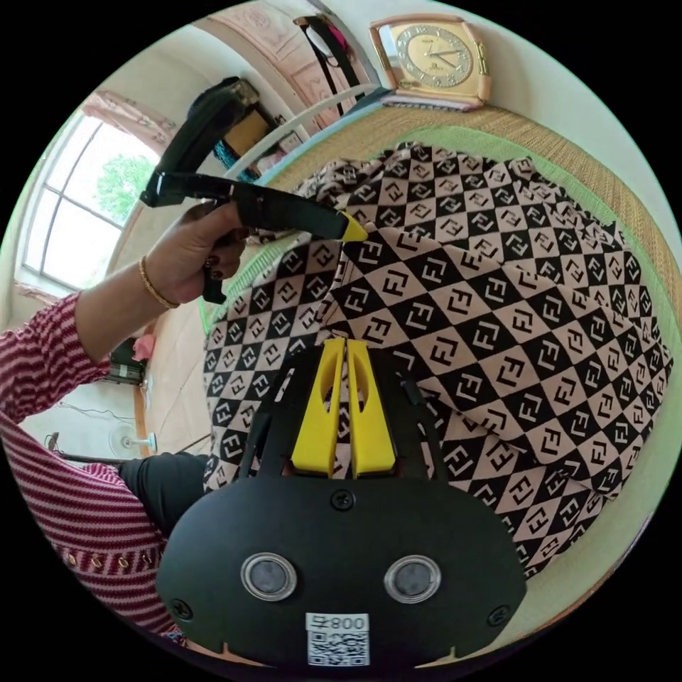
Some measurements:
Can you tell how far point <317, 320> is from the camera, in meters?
0.24 m
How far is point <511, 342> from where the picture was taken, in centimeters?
15 cm
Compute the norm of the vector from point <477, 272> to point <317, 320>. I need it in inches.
8 in
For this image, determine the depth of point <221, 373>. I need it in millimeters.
279 mm
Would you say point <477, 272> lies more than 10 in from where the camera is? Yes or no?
no
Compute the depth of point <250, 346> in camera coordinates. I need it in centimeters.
28 cm
